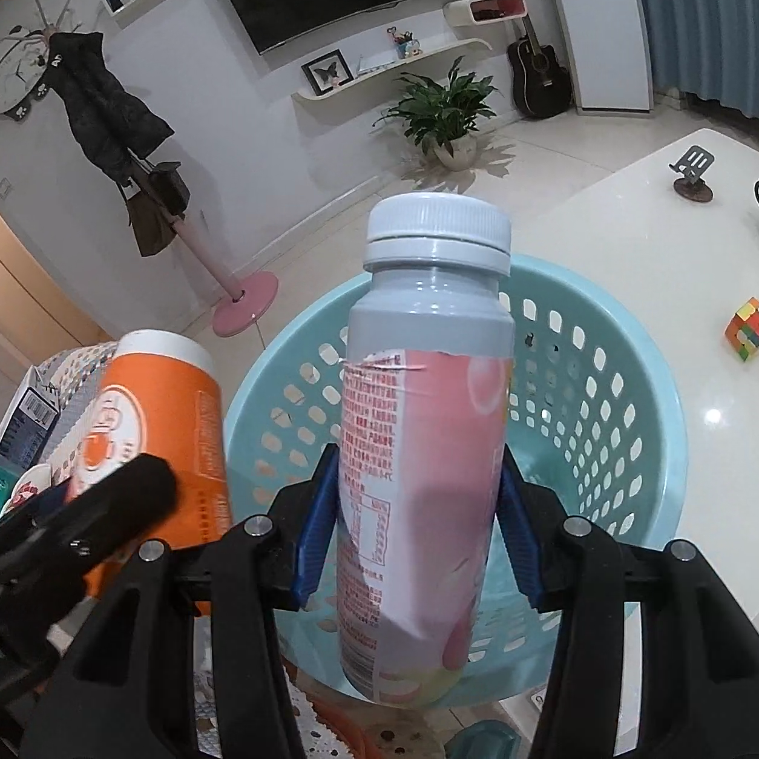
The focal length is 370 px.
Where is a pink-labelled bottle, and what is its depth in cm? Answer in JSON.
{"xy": [421, 445], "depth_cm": 8.5}
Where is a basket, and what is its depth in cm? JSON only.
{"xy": [603, 408], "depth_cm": 22.1}
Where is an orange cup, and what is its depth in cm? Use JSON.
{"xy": [161, 408], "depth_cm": 10.5}
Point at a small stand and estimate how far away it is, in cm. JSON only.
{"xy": [693, 175], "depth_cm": 52.2}
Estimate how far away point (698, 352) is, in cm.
39.8
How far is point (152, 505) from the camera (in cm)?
8.4
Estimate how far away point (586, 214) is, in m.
0.609
